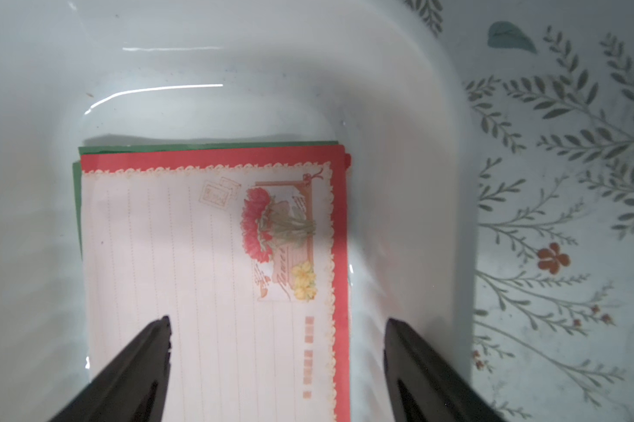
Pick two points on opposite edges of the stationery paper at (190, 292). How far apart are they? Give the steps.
Real size ≈ 12.4 cm
Opposite edges: (86, 295), (347, 290)
Apparent size = √((347 - 86)² + (295 - 290)²) = 261 px
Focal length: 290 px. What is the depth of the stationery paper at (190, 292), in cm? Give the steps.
Depth = focal length · real size / apparent size = 290 · 12.4 / 261 = 13.8 cm
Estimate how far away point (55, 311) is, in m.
0.139
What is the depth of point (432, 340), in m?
0.104
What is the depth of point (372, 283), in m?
0.138
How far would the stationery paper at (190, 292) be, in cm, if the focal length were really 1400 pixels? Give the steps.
Depth = focal length · real size / apparent size = 1400 · 12.4 / 261 = 66.5 cm
